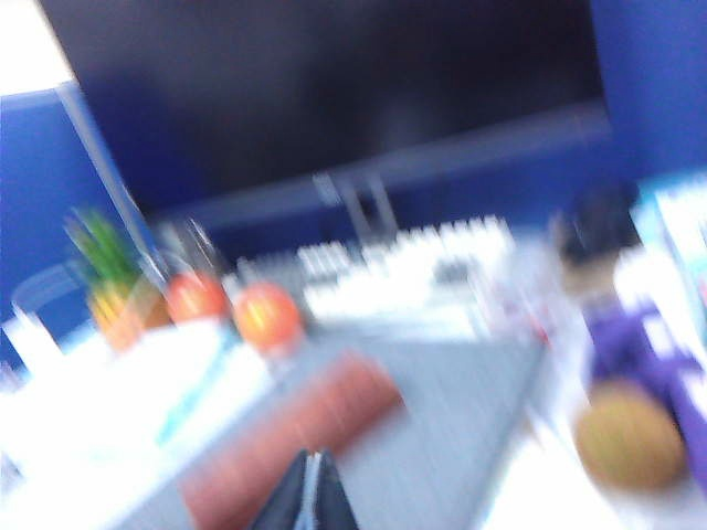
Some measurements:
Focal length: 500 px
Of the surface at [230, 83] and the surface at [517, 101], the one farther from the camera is the surface at [230, 83].
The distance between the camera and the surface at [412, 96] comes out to 20.4 inches.
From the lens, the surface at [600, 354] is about 14.1 inches away.
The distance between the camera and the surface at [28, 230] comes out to 32.2 inches.
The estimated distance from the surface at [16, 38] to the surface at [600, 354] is 39.8 inches.
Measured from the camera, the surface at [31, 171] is 33.0 inches away.
